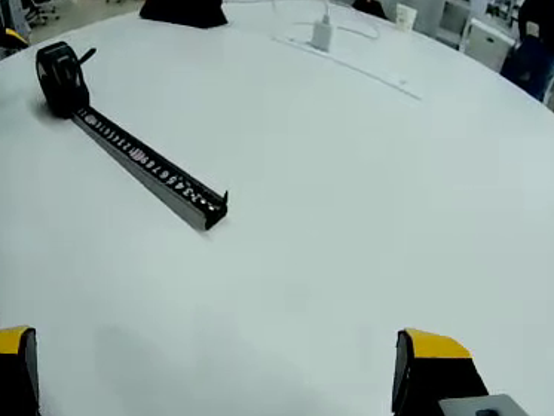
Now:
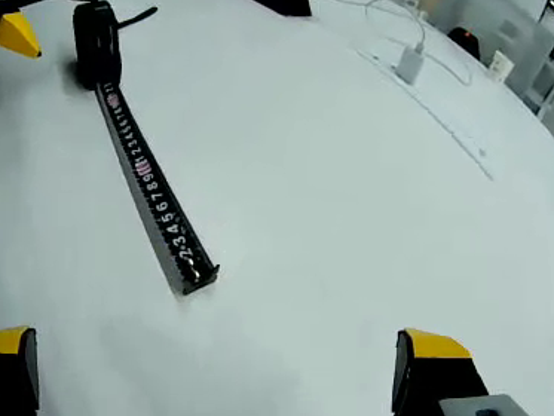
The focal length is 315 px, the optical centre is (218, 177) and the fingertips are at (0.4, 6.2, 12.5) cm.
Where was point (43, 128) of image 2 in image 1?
[34, 155]
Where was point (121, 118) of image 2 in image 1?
[103, 129]
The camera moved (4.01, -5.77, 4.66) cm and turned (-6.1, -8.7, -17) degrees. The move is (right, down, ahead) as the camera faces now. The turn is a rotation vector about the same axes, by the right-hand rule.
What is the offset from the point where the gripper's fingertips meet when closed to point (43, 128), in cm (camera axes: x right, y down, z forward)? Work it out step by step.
In image 1: (34, 155)
Lens distortion: large, but it has little effect on this depth
With the camera's turn undone = (34, 155) rotated by (6.1, 8.7, 17) degrees = (108, 80)
Disparity in x = 108 - 43 = 65 px
Pixels from centre = 108 - 218 = -110 px
Depth = (focal length * move right - pixels from centre * move ahead) / disparity = (315 * 4.01 - (-110) * 4.66) / 65 = (1263.15 - (-512.6)) / 65 = 1775.75 / 65 = 27.3 cm
Right of the camera: about -17.2 cm
Down from the camera: about -4.9 cm
From the fingertips = (right, down, depth) - fingertips = (-17.2, -4.9, 27.3) - (0.4, 6.2, 12.5) = (-17.6, -11.1, 14.8) cm
If I closed now, would that point be between the fingertips? no
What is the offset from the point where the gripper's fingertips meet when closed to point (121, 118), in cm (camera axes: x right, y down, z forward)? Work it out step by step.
In image 1: (103, 129)
Lens distortion: small
With the camera's turn undone = (103, 129) rotated by (6.1, 8.7, 17) degrees = (175, 72)
Disparity in x = 175 - 121 = 54 px
Pixels from centre = 175 - 218 = -43 px
Depth = (focal length * move right - pixels from centre * move ahead) / disparity = (315 * 4.01 - (-43) * 4.66) / 54 = (1263.15 - (-200.38)) / 54 = 1463.53 / 54 = 27.1 cm
Right of the camera: about -8.7 cm
Down from the camera: about -5.4 cm
From the fingertips = (right, down, depth) - fingertips = (-8.7, -5.4, 27.1) - (0.4, 6.2, 12.5) = (-9.1, -11.6, 14.6) cm
If I closed now, would that point be between the fingertips? no
